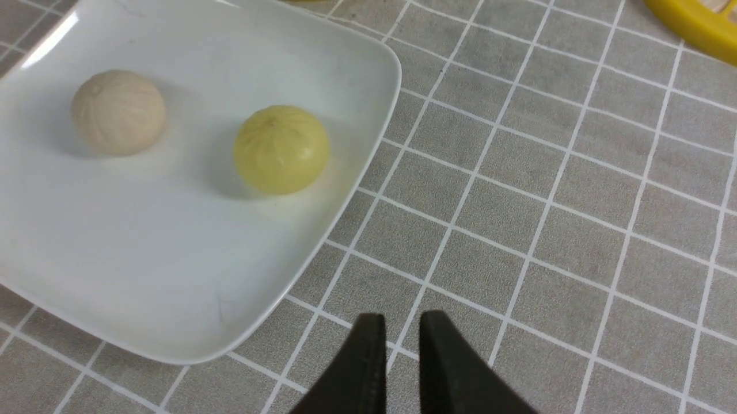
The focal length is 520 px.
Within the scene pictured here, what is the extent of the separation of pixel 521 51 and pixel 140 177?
276mm

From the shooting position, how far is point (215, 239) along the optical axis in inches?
12.27

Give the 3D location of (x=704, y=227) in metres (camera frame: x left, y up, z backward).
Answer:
(-0.196, -0.007, -0.317)

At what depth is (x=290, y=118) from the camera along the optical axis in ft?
0.984

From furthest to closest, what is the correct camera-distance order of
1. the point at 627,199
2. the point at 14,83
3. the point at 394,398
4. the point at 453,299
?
the point at 14,83, the point at 627,199, the point at 453,299, the point at 394,398

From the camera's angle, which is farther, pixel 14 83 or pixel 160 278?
pixel 14 83

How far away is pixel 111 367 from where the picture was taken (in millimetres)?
286

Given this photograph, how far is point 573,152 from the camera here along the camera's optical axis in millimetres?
342

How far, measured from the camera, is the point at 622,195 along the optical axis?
0.327m

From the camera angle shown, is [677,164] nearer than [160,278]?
No

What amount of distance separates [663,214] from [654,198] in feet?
0.037

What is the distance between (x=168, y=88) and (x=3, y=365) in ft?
0.644

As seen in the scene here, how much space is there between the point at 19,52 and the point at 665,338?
47.1cm

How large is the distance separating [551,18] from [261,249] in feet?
0.903

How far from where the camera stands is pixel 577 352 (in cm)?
28.5

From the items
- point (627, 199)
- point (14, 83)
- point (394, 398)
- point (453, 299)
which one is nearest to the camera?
point (394, 398)

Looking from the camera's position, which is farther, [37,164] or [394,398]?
[37,164]

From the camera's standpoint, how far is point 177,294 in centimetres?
29.8

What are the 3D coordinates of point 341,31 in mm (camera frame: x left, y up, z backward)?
(26, 127, -359)

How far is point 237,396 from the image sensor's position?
278 millimetres

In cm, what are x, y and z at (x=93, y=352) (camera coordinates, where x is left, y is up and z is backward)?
(15.8, -7.5, -29.0)

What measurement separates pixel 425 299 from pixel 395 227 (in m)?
0.049

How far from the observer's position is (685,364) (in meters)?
0.282
